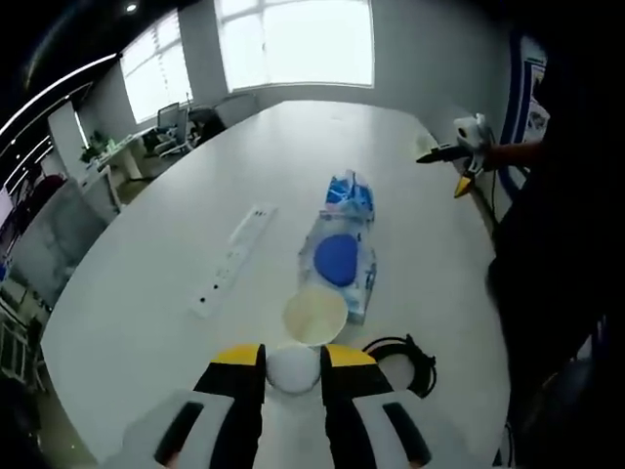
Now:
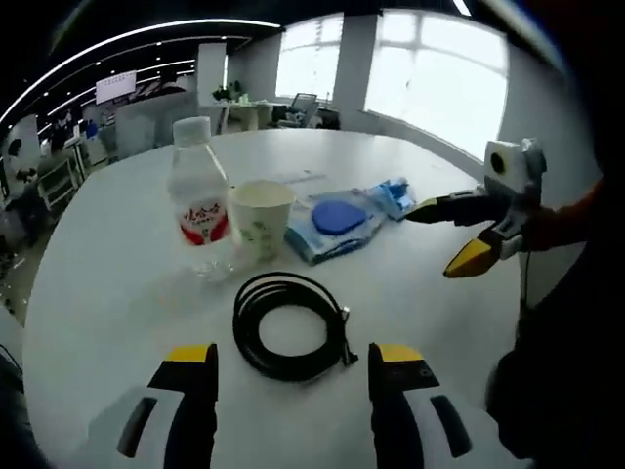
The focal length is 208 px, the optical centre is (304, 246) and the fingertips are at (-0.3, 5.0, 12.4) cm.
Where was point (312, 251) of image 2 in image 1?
[358, 315]
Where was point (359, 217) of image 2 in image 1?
[353, 246]
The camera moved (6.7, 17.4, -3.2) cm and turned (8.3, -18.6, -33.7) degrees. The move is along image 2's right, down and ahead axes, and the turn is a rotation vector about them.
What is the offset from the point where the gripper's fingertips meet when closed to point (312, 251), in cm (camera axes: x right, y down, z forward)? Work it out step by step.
Match in image 1: (358, 315)
Lens distortion: small
With the camera's turn undone = (358, 315) rotated by (-8.3, 18.6, 33.7) degrees = (372, 404)
Shift in y = 404 − 251 = 153 px
Pixels from centre = 404 − 246 = 158 px
Depth = (focal length × move down − pixels from centre × move ahead) ÷ shift = (208 × 17.4 − 158 × (-3.2)) ÷ 153 = (3619.2 − (-505.6)) ÷ 153 = 4124.8 ÷ 153 = 27.0 cm
Right of the camera = (x − centre x) × depth ÷ focal length = (312 − 304) × 27.0 ÷ 208 = 1.0 cm
Down from the camera = (y − centre y) × depth ÷ focal length = (251 − 246) × 27.0 ÷ 208 = 0.6 cm
Offset = (right, down, depth) − fingertips = (1.0, 0.6, 27.0) − (-0.3, 5.0, 12.4) = (1.3, -4.4, 14.6) cm
Between the fingers? no
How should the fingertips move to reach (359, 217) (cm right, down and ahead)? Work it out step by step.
Match in image 1: (353, 246)
Lens distortion: small
With the camera's turn undone = (353, 246) rotated by (-8.3, 18.6, 33.7) degrees = (411, 330)
Shift in y = 330 − 217 = 113 px
Pixels from centre = 330 − 246 = 84 px
Depth = (focal length × move down − pixels from centre × move ahead) ÷ shift = (208 × 17.4 − 84 × (-3.2)) ÷ 113 = (3619.2 − (-268.8)) ÷ 113 = 3888 ÷ 113 = 34.4 cm
Right of the camera ≈ 9.5 cm
Down from the camera ≈ -5.0 cm
Offset = (right, down, depth) − fingertips = (9.5, -5.0, 34.4) − (-0.3, 5.0, 12.4) = (9.8, -10.0, 22.0) cm
Between the fingers? no
